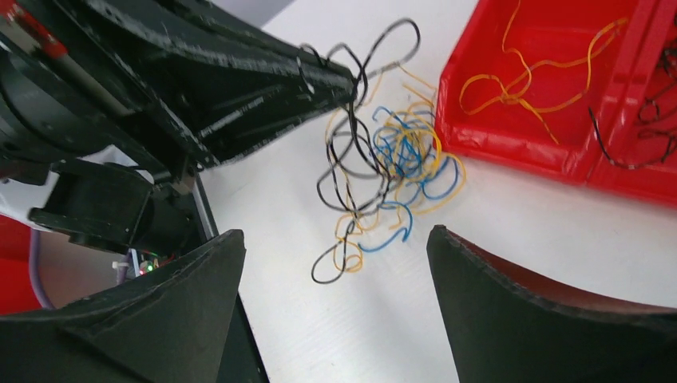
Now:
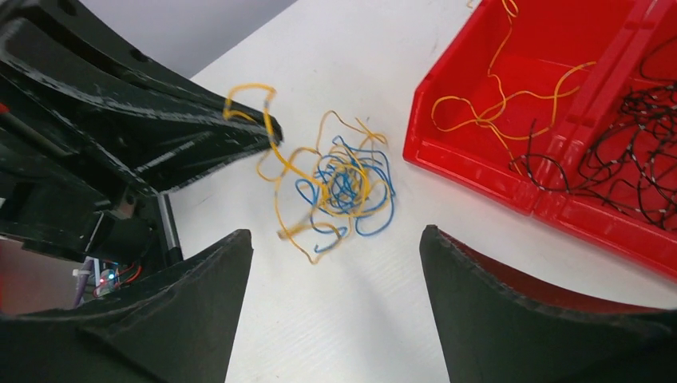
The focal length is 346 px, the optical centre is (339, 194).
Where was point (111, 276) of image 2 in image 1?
[150, 268]
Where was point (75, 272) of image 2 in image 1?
[114, 264]
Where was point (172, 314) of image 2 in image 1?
on the gripper
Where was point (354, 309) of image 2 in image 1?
[408, 294]
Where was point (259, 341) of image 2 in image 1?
[309, 330]
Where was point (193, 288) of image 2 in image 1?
on the gripper
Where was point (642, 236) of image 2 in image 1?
out of view
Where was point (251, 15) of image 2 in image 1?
out of view
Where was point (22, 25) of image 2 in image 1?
out of view
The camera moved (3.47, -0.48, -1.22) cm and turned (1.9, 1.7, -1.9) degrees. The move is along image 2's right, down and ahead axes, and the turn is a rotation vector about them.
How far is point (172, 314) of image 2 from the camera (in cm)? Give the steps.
Same point in image 1: it moves with the camera, so can't triangulate
Estimated depth ≈ 7.8 cm
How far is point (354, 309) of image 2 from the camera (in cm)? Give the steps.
Same point in image 1: (408, 294)
Lens distortion: small
With the camera's turn undone = (408, 294) rotated by (-1.9, -1.7, 1.9) degrees = (394, 308)
Parallax in x = 394 − 354 = 40 px
Pixels from centre = 394 − 339 = 55 px
Depth = (focal length × move right − pixels from centre × move ahead) ÷ parallax = (346 × 3.47 − 55 × (-1.22)) ÷ 40 = (1200.62 − (-67.1)) ÷ 40 = 1267.72 ÷ 40 = 31.7 cm
